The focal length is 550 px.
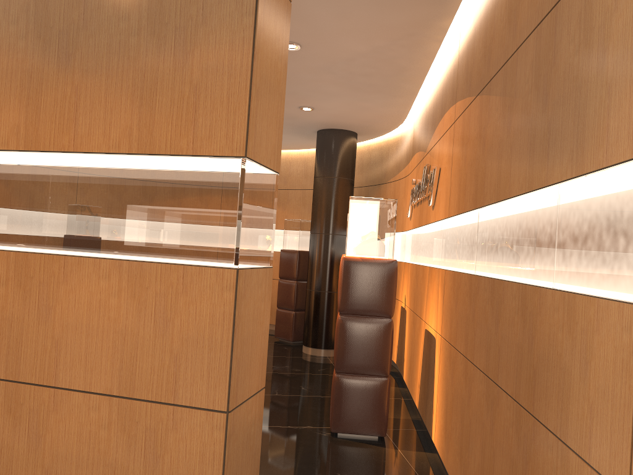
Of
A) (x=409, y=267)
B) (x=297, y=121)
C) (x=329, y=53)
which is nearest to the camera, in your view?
(x=329, y=53)

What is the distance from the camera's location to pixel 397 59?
16.3 feet

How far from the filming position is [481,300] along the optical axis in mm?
3102

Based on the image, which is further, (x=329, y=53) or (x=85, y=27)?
(x=329, y=53)

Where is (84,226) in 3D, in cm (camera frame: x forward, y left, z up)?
(213, 90, 4)

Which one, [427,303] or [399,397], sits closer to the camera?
[427,303]

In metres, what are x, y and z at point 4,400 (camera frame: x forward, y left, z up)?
(2.18, 1.24, -0.65)

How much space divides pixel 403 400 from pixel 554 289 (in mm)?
4056

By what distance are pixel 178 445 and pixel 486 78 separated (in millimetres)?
2668

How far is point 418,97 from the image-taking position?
20.7ft

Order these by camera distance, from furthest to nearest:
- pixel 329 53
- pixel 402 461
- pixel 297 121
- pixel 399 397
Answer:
pixel 297 121, pixel 399 397, pixel 329 53, pixel 402 461

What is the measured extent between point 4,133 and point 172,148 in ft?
2.49

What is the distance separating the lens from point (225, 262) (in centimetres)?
199

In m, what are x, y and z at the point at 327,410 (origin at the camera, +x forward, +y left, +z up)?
(5.27, -0.11, -1.66)

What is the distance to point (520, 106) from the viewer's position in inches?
103

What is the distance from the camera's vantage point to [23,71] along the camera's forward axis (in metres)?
2.22

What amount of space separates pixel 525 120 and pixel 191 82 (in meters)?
1.51

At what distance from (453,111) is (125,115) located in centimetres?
294

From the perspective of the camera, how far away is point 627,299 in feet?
5.03

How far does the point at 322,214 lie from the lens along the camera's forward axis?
26.2 ft

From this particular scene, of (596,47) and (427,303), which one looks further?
(427,303)

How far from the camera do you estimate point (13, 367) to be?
2175 millimetres

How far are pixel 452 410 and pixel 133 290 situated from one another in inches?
96.6
